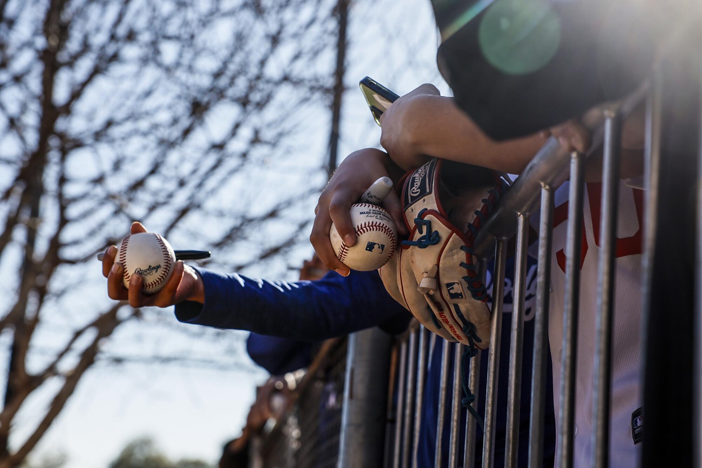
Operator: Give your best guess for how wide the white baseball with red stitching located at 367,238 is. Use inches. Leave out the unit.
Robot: 3
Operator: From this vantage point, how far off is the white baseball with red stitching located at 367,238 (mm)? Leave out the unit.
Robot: 1202
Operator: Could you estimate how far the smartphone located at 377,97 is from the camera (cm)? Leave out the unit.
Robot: 136
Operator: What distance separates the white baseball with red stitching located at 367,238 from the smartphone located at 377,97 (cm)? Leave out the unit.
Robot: 23
